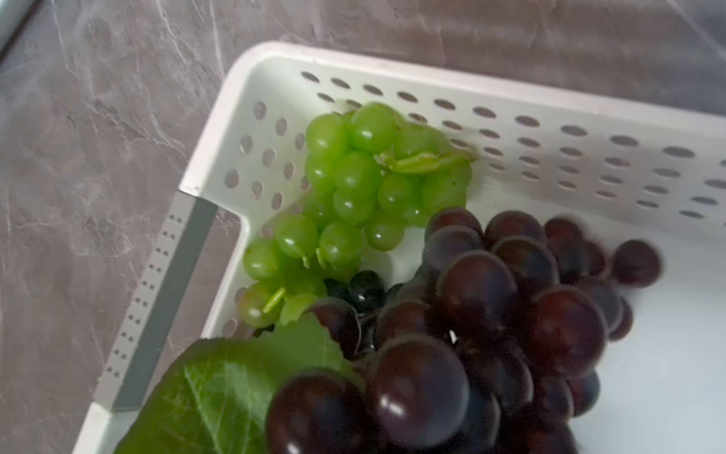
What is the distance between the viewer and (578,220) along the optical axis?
20.4 cm

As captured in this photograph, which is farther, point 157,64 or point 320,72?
point 157,64

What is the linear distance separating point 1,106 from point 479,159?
0.404 meters

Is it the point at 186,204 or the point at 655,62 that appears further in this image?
the point at 655,62

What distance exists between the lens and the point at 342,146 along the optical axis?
0.612ft

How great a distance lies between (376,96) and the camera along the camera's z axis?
18.3 centimetres

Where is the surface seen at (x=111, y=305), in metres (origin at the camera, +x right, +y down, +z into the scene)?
(-0.159, 0.045, 0.302)

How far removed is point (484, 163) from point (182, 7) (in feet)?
0.860

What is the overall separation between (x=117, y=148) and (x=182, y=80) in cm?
6.4

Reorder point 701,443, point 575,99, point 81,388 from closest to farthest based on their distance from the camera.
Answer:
point 575,99 < point 701,443 < point 81,388

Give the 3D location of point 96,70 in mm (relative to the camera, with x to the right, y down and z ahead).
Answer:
(-203, -112, 359)

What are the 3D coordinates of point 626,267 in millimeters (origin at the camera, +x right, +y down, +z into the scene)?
(107, 15, 185)

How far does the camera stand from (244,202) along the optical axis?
0.662 feet

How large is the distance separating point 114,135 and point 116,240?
0.074 metres

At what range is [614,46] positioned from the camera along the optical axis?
8.62 inches

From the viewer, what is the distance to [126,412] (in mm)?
183

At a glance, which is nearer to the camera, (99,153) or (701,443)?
(701,443)

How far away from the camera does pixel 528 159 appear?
181mm

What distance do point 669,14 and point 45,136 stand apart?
417 mm

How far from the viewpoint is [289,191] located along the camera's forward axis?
0.218 meters

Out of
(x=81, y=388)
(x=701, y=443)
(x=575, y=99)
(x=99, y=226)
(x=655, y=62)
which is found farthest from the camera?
(x=99, y=226)

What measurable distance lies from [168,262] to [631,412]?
0.191 meters

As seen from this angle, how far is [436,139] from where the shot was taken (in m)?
0.187
